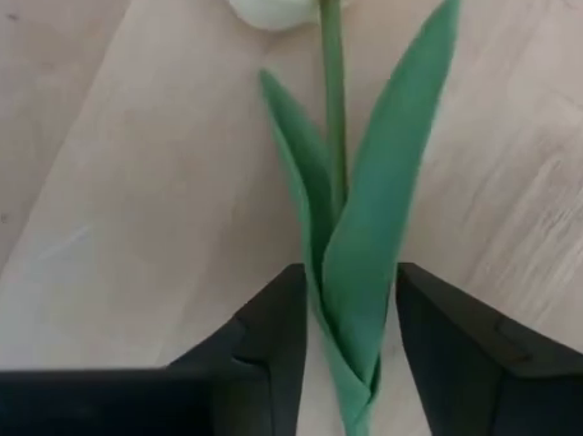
### Which appears later when sweeping across the photo from left to right, the broad green leaf @ x=361, y=258 or the white bud @ x=273, y=1?
the broad green leaf

### Should a gripper that must stay clear of the broad green leaf @ x=361, y=258 avoid moving right from the white bud @ x=273, y=1, as seen by the camera?
yes

